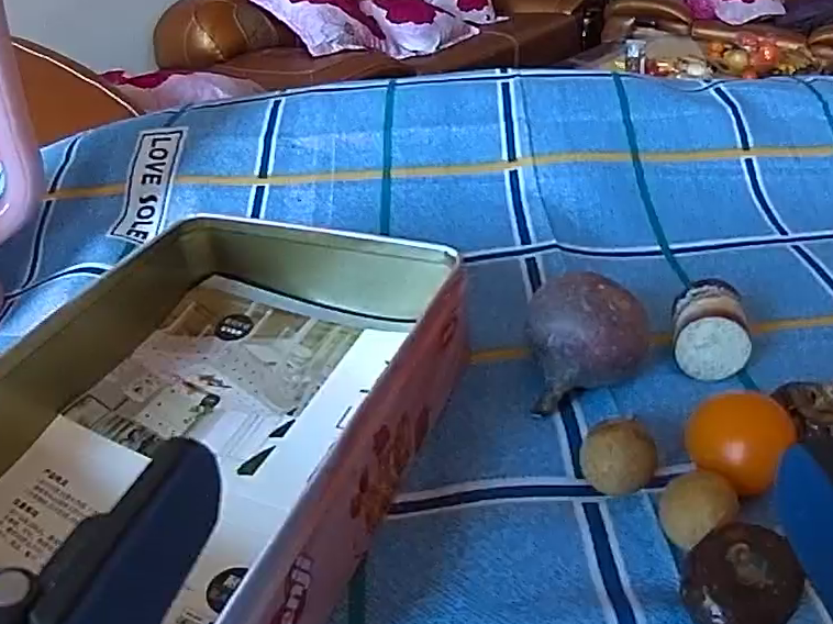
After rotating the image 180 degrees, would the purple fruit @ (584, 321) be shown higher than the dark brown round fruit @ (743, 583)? No
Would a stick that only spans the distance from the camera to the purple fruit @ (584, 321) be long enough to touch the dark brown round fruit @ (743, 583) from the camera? Yes
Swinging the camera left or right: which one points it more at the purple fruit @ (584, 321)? Right
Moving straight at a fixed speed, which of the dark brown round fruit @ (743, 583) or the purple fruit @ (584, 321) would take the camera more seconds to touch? The purple fruit
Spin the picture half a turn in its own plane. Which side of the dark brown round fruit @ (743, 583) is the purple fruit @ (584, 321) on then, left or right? Right
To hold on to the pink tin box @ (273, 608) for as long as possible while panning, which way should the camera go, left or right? Left
